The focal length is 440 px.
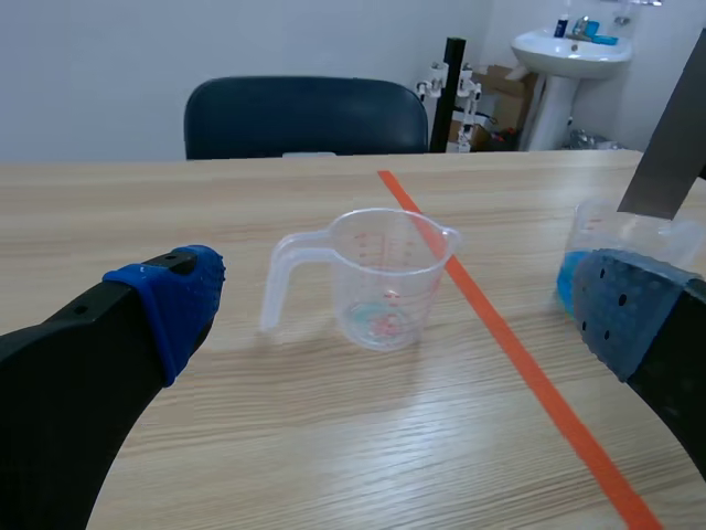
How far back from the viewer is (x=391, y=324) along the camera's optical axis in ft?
1.031

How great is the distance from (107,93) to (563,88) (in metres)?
2.197

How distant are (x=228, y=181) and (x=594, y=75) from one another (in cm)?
230.0

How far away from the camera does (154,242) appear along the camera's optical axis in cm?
44.2

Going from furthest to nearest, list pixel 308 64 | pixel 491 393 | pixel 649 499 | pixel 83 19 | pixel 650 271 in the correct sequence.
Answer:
pixel 308 64
pixel 83 19
pixel 491 393
pixel 649 499
pixel 650 271

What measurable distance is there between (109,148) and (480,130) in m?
1.844

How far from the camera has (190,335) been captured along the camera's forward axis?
101 mm

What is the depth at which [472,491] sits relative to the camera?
255 mm

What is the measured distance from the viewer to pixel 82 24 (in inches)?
54.24

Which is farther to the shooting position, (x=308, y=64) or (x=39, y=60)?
(x=308, y=64)

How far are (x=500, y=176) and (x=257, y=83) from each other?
0.433 m

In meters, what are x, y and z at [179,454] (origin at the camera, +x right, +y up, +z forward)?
(-0.107, -0.109, 0.259)

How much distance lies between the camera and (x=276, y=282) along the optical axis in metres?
0.330

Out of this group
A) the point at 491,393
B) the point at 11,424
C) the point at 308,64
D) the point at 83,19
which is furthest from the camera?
the point at 308,64

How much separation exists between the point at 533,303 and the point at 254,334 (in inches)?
10.17

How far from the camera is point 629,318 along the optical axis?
9.0 centimetres

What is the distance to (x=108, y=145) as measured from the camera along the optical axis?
1615 mm

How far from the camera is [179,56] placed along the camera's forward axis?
156.6cm

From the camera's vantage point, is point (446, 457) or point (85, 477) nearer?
point (85, 477)

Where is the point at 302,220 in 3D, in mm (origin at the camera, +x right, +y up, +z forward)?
(-62, 61, 504)

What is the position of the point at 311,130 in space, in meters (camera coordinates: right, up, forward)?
(-0.080, 0.253, 0.772)

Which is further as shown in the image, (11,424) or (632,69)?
(632,69)

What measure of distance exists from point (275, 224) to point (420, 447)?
0.994ft
